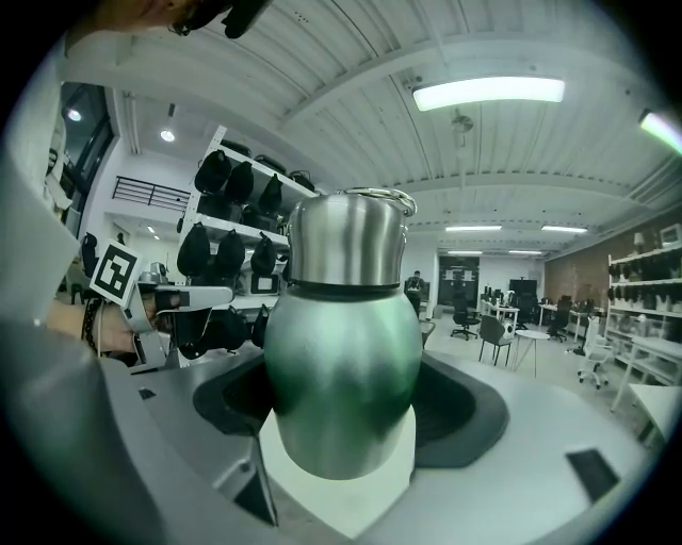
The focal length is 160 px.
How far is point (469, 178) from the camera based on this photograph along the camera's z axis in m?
1.870

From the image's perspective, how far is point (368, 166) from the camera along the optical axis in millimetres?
2199

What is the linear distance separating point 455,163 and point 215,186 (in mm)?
2725

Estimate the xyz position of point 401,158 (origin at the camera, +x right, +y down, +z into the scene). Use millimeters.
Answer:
(829, -1596, 1906)

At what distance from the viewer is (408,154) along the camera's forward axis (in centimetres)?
181.1

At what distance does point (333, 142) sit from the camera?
1734 millimetres

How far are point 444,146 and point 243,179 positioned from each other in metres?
2.253

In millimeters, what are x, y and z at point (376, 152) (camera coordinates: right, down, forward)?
(473, -1628, 1880)

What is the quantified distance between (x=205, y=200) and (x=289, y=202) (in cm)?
68.4

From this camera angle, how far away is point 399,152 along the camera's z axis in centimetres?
181.0

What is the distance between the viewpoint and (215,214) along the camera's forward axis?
75.5cm

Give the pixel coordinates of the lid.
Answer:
(347, 244)

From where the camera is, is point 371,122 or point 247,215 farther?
point 371,122

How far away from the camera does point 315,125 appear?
4.772ft

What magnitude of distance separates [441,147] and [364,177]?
4.199 feet

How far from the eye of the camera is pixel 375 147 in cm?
178.4

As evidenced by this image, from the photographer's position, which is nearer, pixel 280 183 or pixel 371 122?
pixel 280 183

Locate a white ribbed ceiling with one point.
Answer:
[321,64]

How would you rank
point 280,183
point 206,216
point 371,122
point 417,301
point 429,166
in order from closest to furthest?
point 206,216 → point 280,183 → point 371,122 → point 429,166 → point 417,301

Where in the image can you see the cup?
[341, 373]
